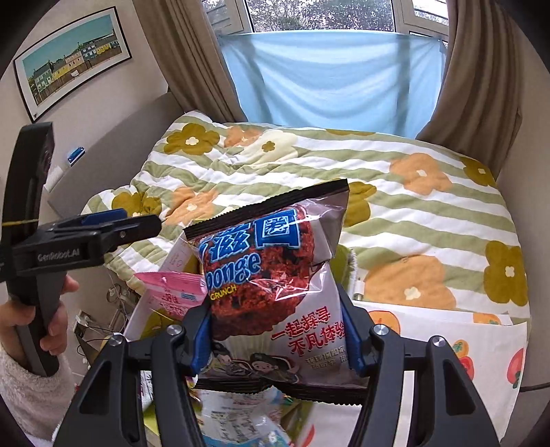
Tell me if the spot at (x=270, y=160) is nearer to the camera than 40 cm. No.
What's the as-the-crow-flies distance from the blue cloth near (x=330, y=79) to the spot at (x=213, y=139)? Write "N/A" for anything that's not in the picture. 73.9 cm.
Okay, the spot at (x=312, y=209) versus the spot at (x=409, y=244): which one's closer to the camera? The spot at (x=312, y=209).
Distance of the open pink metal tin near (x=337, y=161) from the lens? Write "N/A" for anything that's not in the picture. N/A
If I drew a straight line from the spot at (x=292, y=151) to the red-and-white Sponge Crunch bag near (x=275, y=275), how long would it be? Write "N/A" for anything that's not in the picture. 85.8 cm.
